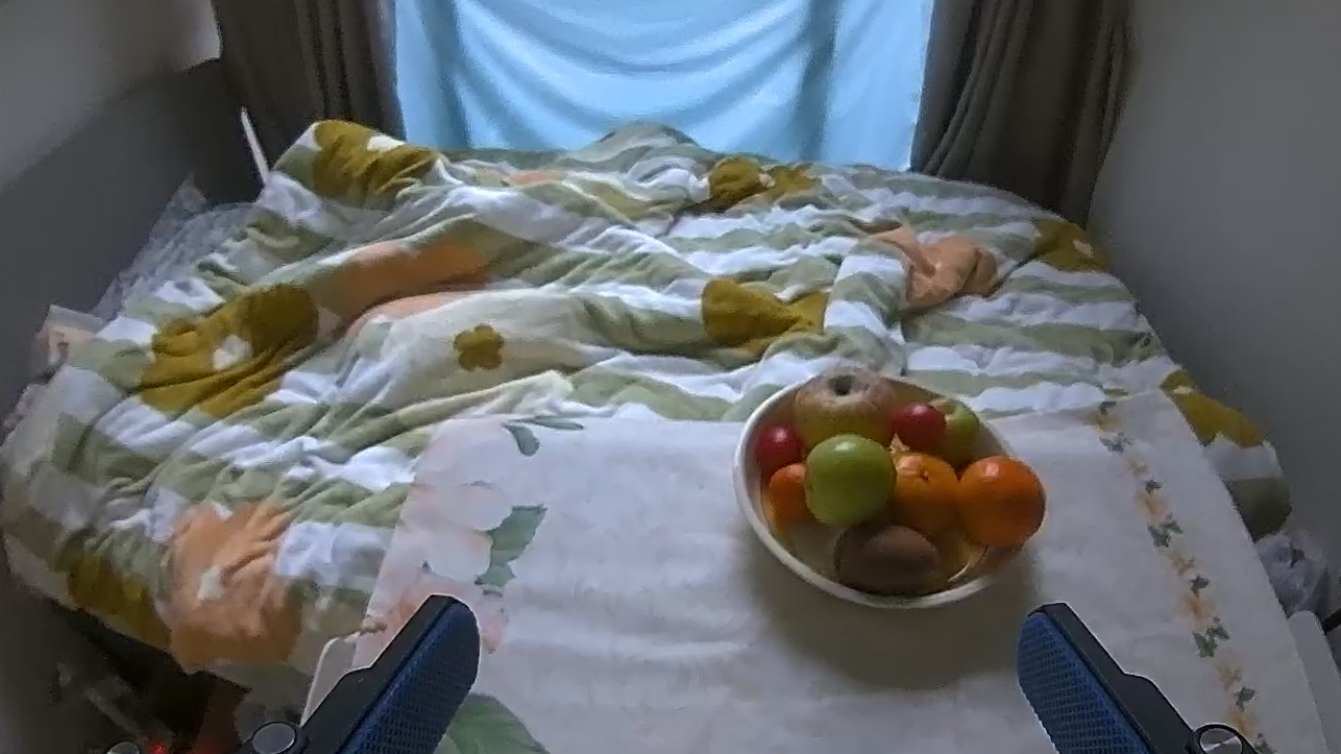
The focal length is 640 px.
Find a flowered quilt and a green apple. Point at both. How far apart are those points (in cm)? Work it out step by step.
Flowered quilt: pixel (213, 481), depth ≈ 60.1 cm
Green apple: pixel (850, 471), depth ≈ 35.5 cm
Offset in the image plane ≈ 74.0 cm
Depth offset = 60.1 − 35.5 = 24.6 cm
Total distance = √(offset in the image plane² + depth offset²) = √(74.0² + 24.6²) = 78.0 cm
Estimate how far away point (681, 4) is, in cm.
126.7
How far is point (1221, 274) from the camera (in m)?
0.921
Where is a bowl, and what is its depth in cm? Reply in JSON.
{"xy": [809, 541], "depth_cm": 40.2}
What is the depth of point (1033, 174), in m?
1.416
